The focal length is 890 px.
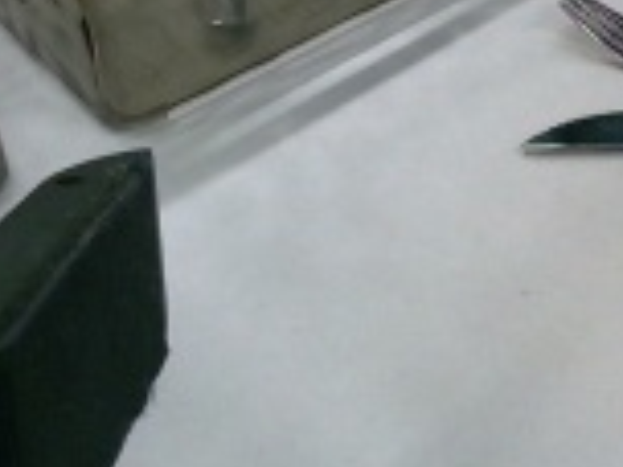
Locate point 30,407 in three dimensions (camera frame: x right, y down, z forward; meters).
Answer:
(-0.021, 0.013, 0.073)

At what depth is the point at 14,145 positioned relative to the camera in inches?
8.86

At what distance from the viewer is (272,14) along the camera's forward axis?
0.760 feet

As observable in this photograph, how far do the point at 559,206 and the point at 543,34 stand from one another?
71 mm

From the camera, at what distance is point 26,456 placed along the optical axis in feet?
0.238

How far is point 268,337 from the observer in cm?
19.0

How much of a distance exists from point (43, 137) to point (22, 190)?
0.018m

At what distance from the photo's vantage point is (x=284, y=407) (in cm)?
18.0

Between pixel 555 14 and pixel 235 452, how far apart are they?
170 mm

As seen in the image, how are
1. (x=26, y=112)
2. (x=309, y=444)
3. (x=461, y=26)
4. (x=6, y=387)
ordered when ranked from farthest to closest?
(x=461, y=26), (x=26, y=112), (x=309, y=444), (x=6, y=387)

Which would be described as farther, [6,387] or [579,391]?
[579,391]

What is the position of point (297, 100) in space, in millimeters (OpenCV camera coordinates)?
(-3, -36, 238)

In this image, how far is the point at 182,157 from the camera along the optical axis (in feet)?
0.734

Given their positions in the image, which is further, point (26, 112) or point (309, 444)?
point (26, 112)

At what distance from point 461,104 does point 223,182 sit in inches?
2.72

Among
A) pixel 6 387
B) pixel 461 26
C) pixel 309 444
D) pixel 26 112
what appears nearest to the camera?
pixel 6 387

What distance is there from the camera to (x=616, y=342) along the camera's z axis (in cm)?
19.0

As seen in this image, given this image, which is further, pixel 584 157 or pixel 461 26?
pixel 461 26

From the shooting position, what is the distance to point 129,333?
0.305ft

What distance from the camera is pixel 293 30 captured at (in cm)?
24.1

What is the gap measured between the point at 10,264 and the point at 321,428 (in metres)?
0.108

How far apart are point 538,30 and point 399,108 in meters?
0.059

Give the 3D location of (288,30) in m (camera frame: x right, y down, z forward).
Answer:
(-0.006, -0.055, 0.240)
